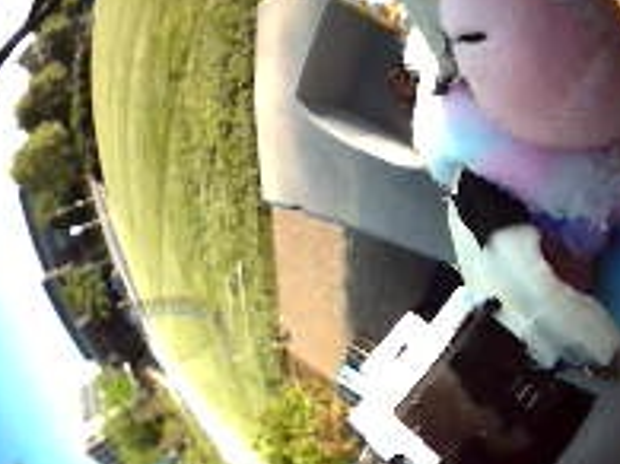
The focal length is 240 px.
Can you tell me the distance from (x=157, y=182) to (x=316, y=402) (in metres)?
3.391

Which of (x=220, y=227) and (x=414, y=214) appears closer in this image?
(x=414, y=214)

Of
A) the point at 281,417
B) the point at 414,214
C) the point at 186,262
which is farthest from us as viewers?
the point at 186,262

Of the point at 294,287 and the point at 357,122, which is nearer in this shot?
the point at 357,122

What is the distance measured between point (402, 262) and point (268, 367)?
2.126m

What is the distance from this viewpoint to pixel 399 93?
390 mm

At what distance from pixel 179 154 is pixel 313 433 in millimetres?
2901

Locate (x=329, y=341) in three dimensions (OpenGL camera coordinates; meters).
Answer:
(0.140, -0.779, -1.610)

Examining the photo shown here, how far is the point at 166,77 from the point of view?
6.868 ft

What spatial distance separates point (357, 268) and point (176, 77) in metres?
2.370

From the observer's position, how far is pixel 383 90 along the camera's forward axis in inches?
16.01

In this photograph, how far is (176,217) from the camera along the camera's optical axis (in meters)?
2.912

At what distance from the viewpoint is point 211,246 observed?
2419 mm

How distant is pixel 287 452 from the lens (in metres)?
1.356

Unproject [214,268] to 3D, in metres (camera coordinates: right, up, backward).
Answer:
(-1.052, -0.377, -2.537)

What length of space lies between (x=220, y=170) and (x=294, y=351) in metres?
1.656

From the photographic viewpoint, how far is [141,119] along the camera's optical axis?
2.935 metres

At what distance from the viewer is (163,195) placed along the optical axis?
3032mm

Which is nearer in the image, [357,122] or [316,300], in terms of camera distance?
[357,122]

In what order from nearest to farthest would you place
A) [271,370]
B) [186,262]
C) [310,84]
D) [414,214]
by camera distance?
[310,84]
[414,214]
[271,370]
[186,262]

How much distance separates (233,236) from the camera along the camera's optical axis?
201.2 centimetres

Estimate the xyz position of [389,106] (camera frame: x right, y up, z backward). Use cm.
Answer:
(14.0, 23.1, -41.0)

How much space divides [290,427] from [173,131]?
303.5 centimetres
